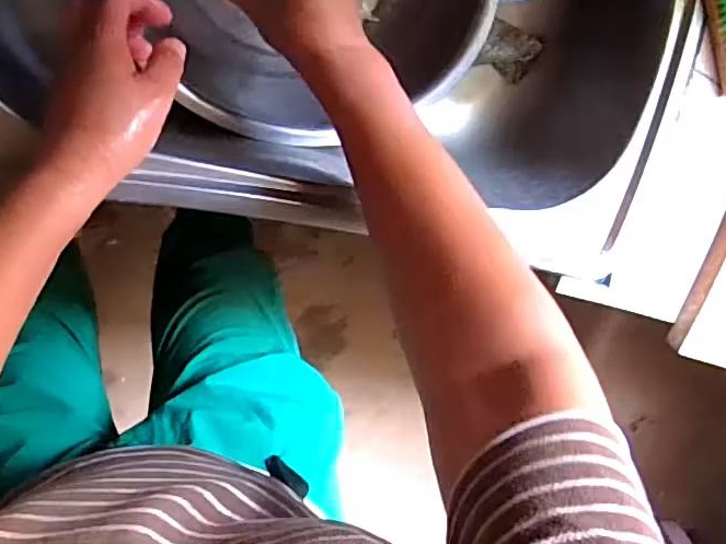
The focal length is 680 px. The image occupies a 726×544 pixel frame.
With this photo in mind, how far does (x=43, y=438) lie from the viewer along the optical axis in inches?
20.57

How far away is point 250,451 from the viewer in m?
0.554

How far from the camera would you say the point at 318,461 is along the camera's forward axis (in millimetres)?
598

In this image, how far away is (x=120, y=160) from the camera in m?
0.324

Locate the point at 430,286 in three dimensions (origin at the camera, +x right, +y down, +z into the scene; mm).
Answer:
(35, 7, 350)

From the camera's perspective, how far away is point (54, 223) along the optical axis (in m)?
0.304

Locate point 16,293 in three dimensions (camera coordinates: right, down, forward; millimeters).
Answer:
(-165, 6, 297)

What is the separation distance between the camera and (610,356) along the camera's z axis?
1.729 metres

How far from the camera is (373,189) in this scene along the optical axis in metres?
0.380

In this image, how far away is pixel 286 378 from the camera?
652mm

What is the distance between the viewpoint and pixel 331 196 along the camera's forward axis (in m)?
0.435
